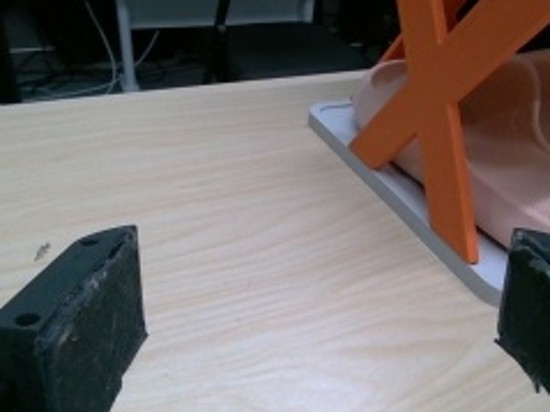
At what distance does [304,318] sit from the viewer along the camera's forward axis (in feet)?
0.832

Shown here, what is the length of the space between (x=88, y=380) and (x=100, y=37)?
218.3 cm

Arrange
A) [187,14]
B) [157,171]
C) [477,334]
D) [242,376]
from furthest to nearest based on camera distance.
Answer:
[187,14] → [157,171] → [477,334] → [242,376]

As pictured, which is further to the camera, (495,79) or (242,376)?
(495,79)

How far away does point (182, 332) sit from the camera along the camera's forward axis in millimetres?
242

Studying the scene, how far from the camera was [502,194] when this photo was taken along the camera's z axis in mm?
291

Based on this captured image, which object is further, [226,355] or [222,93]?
[222,93]

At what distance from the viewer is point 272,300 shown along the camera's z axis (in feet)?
0.866

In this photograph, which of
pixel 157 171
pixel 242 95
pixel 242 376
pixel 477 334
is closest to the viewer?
pixel 242 376

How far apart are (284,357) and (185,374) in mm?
46

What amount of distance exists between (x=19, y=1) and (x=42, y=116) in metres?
1.889

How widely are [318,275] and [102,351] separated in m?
0.208

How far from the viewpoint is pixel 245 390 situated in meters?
0.217

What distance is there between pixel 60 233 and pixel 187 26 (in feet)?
5.952

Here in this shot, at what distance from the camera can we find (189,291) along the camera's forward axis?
26.6 centimetres

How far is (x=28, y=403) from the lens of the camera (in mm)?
66

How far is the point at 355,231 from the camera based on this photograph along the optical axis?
319 mm

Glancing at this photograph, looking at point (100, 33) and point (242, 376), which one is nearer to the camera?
point (242, 376)

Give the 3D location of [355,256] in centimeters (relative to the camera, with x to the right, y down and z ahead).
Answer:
(4.8, 3.1, 29.8)

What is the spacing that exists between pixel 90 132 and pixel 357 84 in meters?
0.278

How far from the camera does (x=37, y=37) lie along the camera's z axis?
2078mm

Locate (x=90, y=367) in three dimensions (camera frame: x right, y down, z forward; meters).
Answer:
(-0.029, 0.025, 0.077)

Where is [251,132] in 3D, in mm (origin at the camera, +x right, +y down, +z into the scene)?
(-20, -62, 427)
